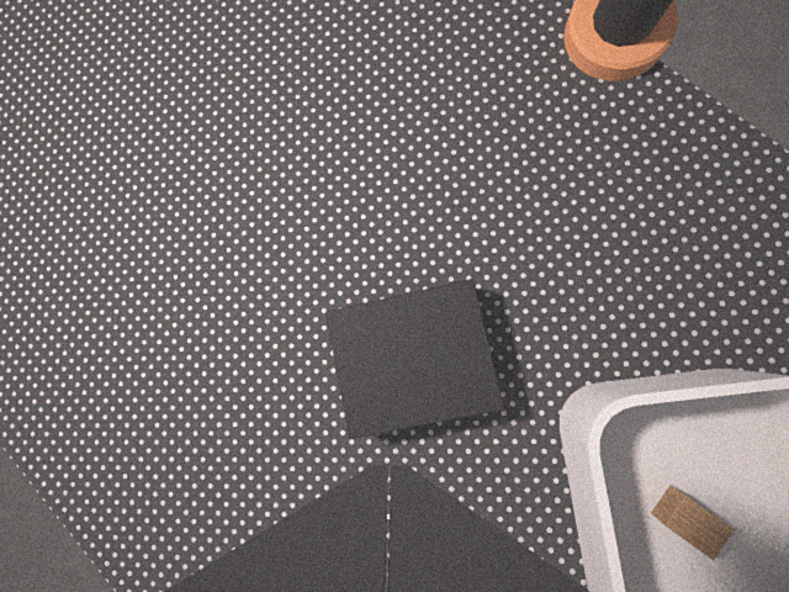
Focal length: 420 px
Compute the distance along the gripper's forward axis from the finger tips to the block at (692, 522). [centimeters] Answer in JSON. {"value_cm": 19.2}
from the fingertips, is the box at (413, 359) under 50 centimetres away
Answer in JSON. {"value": true}
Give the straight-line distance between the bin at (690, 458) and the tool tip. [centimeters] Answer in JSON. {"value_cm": 35.2}
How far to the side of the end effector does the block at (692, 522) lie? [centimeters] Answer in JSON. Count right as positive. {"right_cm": 22.2}
